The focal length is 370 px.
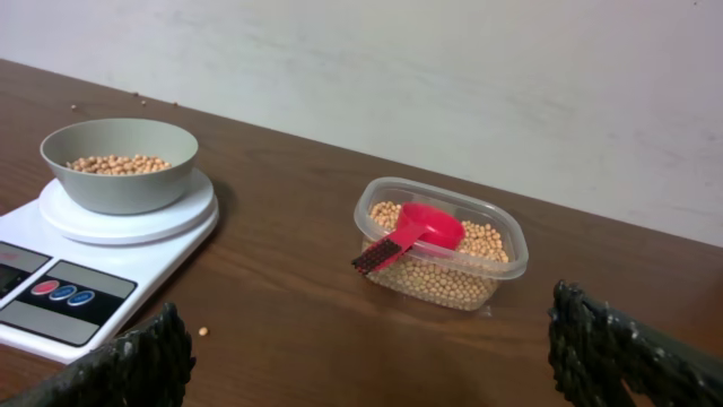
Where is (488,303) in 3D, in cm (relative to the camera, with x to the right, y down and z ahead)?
(13.1, 10.2, 36.6)

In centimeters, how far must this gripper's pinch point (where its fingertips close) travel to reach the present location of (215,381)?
20.0

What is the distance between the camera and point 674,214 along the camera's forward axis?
57.8 cm

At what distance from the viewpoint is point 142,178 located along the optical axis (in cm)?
29.1

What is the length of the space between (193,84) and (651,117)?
71.1cm

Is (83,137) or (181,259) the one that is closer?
(181,259)

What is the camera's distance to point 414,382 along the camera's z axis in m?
0.28

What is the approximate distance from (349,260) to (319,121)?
12.08 inches

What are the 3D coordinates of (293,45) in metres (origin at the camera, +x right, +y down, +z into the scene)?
(-0.100, -0.239, 0.561)

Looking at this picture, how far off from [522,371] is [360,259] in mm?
173

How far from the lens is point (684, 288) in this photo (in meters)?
0.46

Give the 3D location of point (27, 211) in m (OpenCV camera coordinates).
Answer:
(-0.284, 0.009, 0.312)

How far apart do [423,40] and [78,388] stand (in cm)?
54.9

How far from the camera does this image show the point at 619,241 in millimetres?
540

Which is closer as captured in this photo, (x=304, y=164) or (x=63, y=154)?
(x=63, y=154)

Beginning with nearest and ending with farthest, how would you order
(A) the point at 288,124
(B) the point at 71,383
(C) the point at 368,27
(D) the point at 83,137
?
(B) the point at 71,383 → (D) the point at 83,137 → (C) the point at 368,27 → (A) the point at 288,124

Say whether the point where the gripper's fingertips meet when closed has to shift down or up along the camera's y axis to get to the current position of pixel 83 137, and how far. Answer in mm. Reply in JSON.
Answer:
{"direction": "up", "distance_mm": 95}

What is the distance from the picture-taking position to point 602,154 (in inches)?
21.80

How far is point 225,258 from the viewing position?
1.141ft

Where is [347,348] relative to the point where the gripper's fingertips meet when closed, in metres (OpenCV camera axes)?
(-0.008, 0.082, 0.195)

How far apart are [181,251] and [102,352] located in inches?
10.24

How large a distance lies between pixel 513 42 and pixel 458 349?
418 mm

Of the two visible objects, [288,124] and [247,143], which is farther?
[288,124]

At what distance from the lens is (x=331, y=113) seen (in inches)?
23.69

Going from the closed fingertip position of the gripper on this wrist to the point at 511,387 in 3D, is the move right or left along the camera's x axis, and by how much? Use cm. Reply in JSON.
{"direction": "right", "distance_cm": 12.2}

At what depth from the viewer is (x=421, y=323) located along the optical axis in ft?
1.07

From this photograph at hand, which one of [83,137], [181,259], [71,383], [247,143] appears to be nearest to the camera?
[71,383]
